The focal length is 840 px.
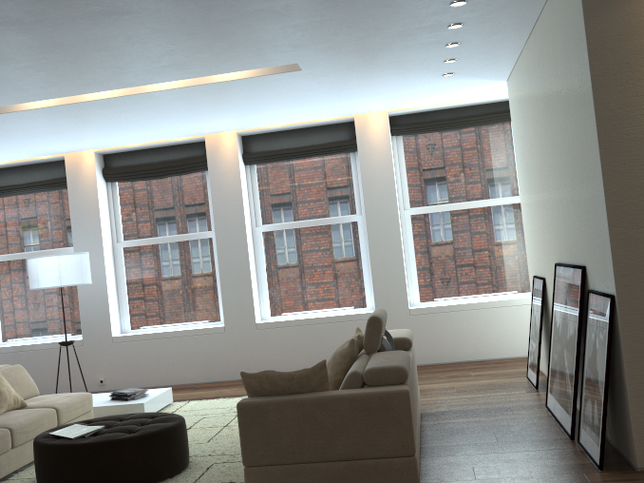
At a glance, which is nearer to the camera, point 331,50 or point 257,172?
point 331,50

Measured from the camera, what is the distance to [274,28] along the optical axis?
230 inches

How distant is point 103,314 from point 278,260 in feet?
7.54

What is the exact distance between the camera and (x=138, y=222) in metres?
10.7

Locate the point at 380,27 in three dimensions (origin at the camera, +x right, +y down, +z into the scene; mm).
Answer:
(423, -1559, 6159)

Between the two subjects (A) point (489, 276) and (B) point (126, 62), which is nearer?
(B) point (126, 62)

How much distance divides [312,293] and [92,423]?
476cm

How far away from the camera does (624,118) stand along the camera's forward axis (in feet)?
15.9

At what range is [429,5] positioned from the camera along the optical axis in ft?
18.9

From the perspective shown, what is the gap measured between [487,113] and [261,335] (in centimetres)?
378

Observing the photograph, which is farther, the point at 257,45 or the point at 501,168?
the point at 501,168

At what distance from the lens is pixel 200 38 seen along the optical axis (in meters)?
5.89

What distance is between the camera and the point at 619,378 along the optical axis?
5009 millimetres

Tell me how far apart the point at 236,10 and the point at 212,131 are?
462cm

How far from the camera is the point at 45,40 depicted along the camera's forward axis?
18.0ft

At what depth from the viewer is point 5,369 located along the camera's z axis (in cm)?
741

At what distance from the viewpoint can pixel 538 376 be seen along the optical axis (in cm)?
765

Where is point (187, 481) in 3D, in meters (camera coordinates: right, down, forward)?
(-0.87, 1.56, 5.44)

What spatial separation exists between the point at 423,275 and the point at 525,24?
167 inches

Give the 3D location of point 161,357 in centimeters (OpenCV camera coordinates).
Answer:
(-199, 144, 1031)

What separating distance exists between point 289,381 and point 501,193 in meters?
5.95

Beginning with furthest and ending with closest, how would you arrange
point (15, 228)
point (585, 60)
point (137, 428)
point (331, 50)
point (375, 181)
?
1. point (15, 228)
2. point (375, 181)
3. point (331, 50)
4. point (137, 428)
5. point (585, 60)

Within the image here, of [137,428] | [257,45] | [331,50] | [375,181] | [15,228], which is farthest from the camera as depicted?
[15,228]
